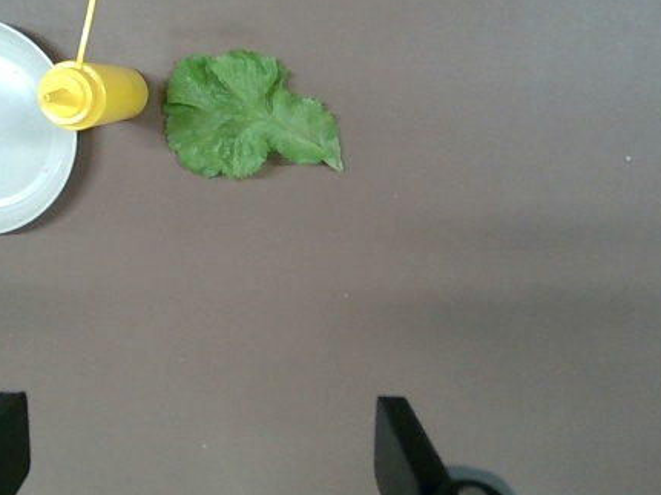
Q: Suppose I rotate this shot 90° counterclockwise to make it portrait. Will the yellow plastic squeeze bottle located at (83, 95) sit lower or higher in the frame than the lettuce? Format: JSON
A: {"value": "lower"}
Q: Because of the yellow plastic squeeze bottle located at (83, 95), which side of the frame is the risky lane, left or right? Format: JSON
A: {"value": "left"}
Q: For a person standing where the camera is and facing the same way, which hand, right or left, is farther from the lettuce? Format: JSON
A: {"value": "right"}
